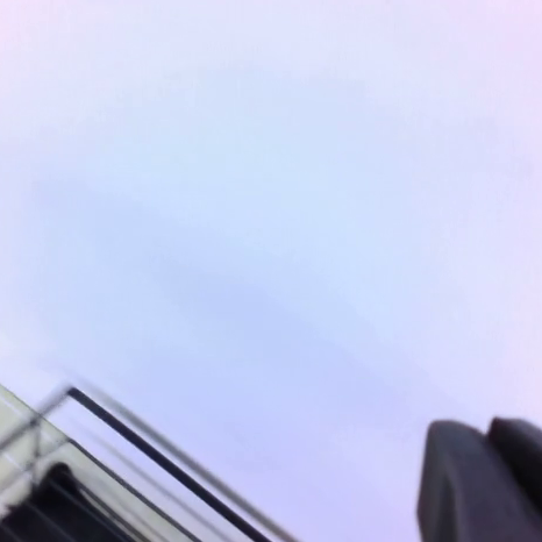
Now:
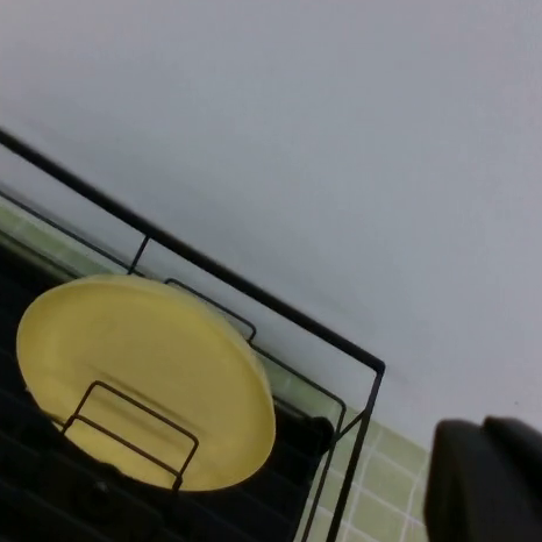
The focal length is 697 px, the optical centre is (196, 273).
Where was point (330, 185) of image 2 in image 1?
hidden
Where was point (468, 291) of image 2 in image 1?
out of view
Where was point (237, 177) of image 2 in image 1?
[377, 494]
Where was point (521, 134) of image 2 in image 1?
out of view
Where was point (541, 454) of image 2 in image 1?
on the gripper
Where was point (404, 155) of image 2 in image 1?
out of view
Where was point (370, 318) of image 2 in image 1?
out of view
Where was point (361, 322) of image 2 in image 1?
out of view
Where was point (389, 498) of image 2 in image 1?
out of view
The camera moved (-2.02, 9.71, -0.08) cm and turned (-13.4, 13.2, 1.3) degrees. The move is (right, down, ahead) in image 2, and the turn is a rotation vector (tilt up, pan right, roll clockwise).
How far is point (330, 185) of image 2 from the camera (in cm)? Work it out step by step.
In image 1: hidden, so can't triangulate
Depth by eye: about 46.6 cm
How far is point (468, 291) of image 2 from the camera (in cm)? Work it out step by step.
In image 1: out of view, so can't triangulate
Depth by eye: about 47.9 cm
